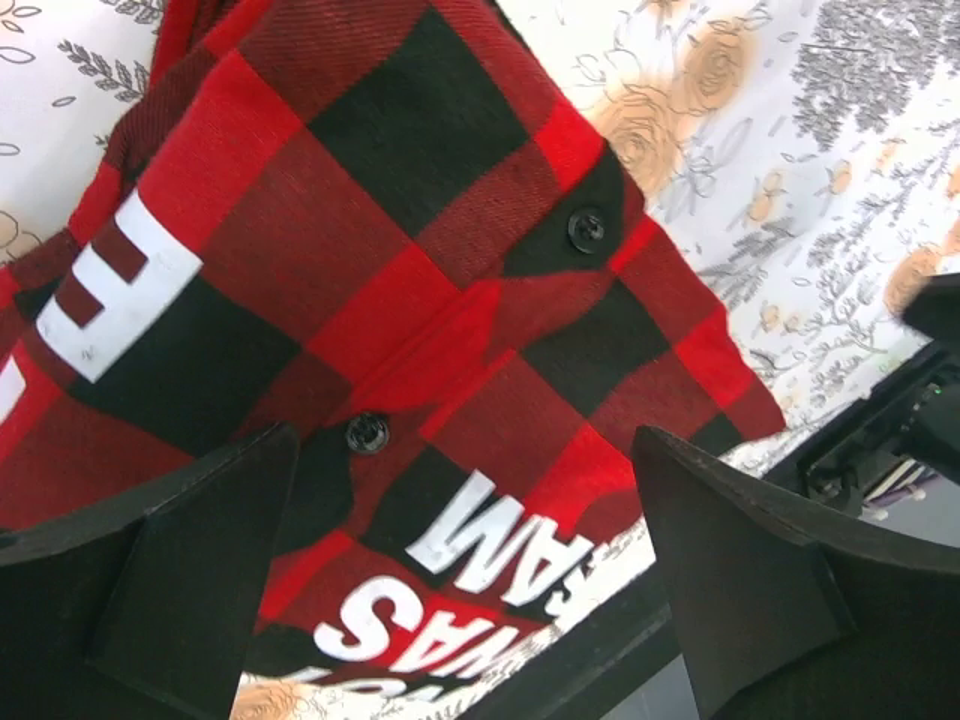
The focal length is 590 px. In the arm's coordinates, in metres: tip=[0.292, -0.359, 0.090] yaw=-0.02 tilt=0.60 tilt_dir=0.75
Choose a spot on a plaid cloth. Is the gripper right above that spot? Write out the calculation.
Plaid cloth: at (318, 236)
Spot straight below the gripper: (428, 394)
Error right in the image ≈ -0.026 m
Error up in the image ≈ 0.050 m
Image right, in the arm's axes = (cos(yaw), sin(yaw)) = (cos(-0.02), sin(-0.02)) = (1.000, -0.020)
Image up, in the arm's axes = (-sin(yaw), cos(yaw)) = (0.020, 1.000)
Move = error right × image right + error up × image up = -0.026 × (1.000, -0.020) + 0.050 × (0.020, 1.000) = (-0.025, 0.051) m
Target = tip + move = (0.292, -0.359) + (-0.025, 0.051) = (0.267, -0.308) m
Distance to move = √((-0.025)² + 0.051²) = 0.057 m
Lined up (within 0.02 m)? 0.057 ≥ 0.02, so no
